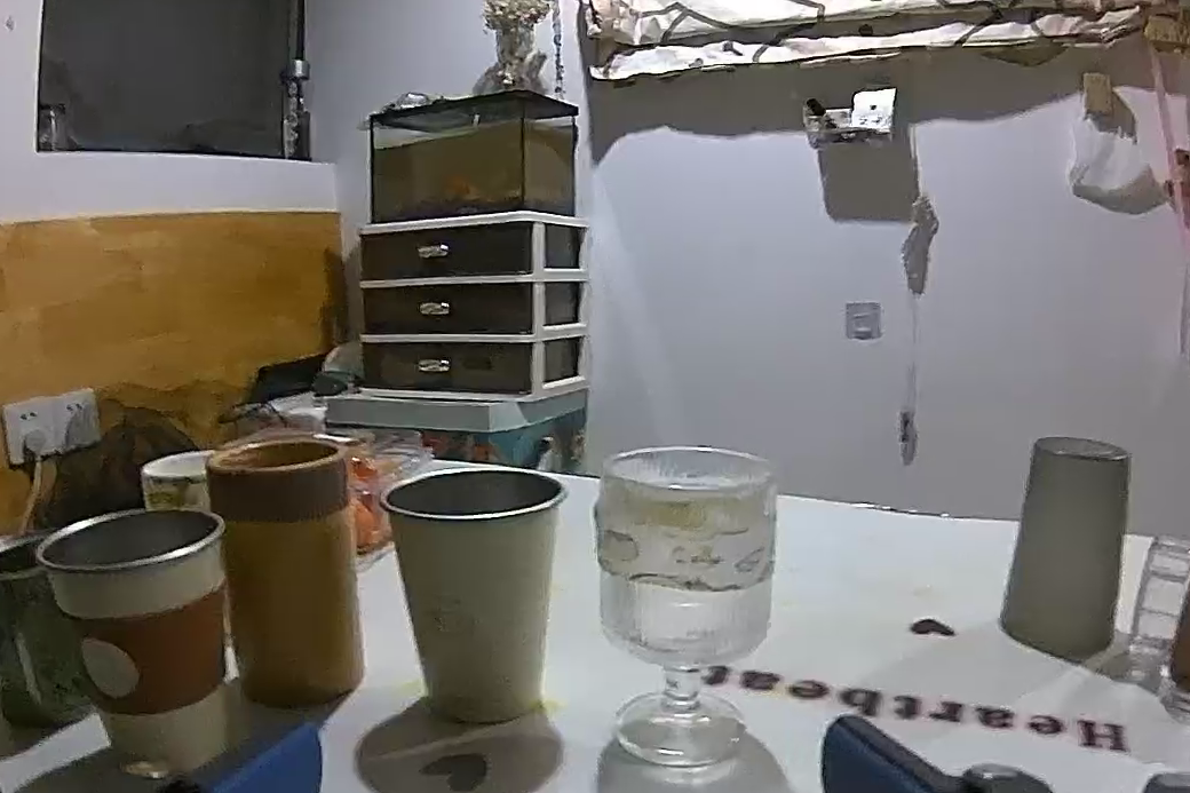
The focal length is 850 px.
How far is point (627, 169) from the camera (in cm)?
133.8
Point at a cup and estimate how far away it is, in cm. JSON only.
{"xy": [475, 533], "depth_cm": 34.8}
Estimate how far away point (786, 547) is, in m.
0.620
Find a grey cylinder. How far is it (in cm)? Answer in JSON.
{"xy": [1072, 523], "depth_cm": 41.8}
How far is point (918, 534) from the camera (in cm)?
63.3
